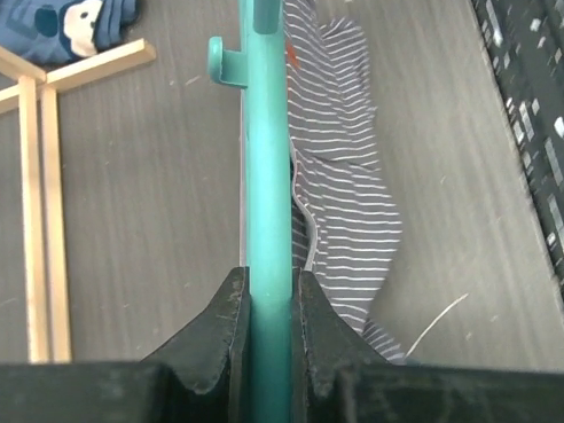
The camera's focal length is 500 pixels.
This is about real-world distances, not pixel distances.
Input: how far the point at 72,40 from the point at 177,177
Roughly is fine. Answer in a sentence.
Output: Between the point at 72,40 and the point at 177,177, the distance is 20 cm.
Input: how far the point at 486,202 from the point at 46,398
Roughly is fine. Reply in plain English.
Output: Straight-line distance, the point at 486,202 to the point at 46,398: 40 cm.
Input: What's the distance from my viewpoint to the point at 72,40? Roughly is fine. Answer in a sentence.
Output: The point at 72,40 is at a depth of 53 cm.
Input: need distance the point at 134,64 to the point at 433,233
Roughly is fine. Answer in a sentence.
Output: The distance of the point at 134,64 from the point at 433,233 is about 35 cm.
Input: How far away does the point at 10,306 sit from the point where this was shot? Roughly is fine. Answer in a sentence.
Output: Looking through the camera, the point at 10,306 is about 53 cm away.
Input: Give the depth of the point at 134,64 relative to the camera. Roughly is fine. Answer in a sentence.
Output: The point at 134,64 lies at roughly 53 cm from the camera.
Input: Guess how far the point at 46,398 is from the lens. Roughly is fine. Answer in a sentence.
Output: From the viewpoint of this photo, the point at 46,398 is 3 cm away.
